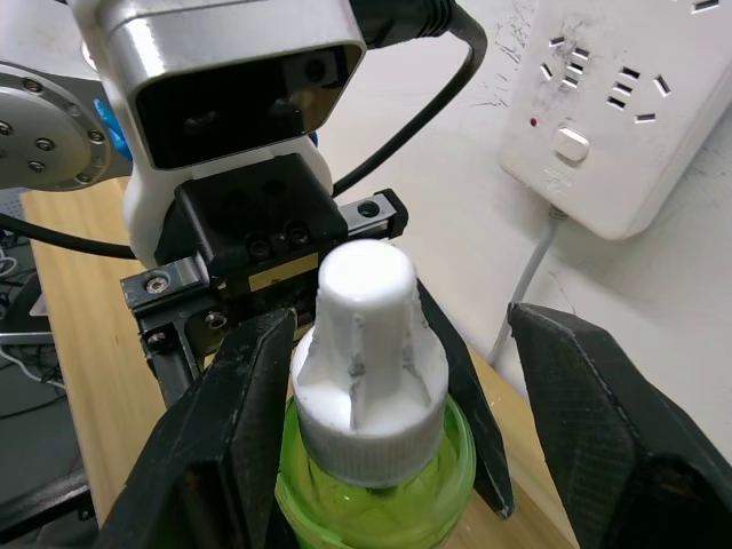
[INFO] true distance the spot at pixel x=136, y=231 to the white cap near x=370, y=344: 93 mm
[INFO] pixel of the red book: can't see any red book
